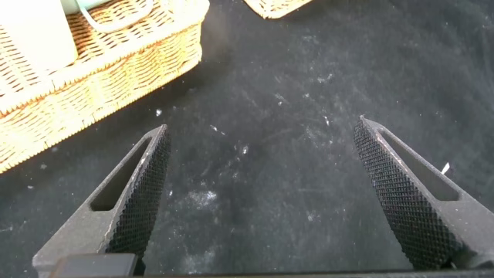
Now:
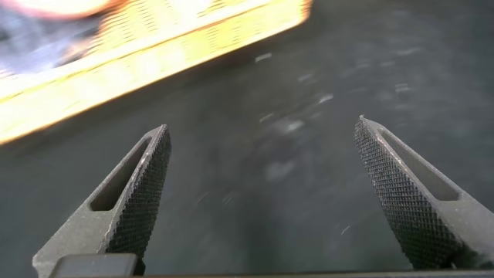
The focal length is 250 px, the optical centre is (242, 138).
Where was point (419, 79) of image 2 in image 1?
[339, 108]
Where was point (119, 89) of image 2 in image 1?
out of view
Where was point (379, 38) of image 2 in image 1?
[289, 69]
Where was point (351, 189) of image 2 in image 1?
[292, 265]
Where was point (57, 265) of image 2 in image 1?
on the gripper
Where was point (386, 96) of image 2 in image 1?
[309, 135]
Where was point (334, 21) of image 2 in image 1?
[236, 56]
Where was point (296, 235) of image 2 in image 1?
out of view
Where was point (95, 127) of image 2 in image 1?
out of view
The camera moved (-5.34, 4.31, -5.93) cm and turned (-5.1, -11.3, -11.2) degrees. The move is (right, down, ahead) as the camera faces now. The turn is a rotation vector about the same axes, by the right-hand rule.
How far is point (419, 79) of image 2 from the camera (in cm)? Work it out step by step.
In image 1: (339, 108)
Lens distortion: small
Corrected for the turn = (339, 108) rotated by (5.1, 11.3, 11.2) degrees = (410, 108)
Disparity in y = 108 - 79 = 29 px
Pixels from centre = 108 - 138 = -30 px
Depth = (focal length * move down - pixels from centre * move ahead) / disparity = (250 * 4.31 - (-30) * (-5.93)) / 29 = (1077.5 - 177.9) / 29 = 899.6 / 29 = 31.0 cm
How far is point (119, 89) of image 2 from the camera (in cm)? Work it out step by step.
In image 1: out of view, so can't triangulate
Depth by eye ≈ 26.6 cm
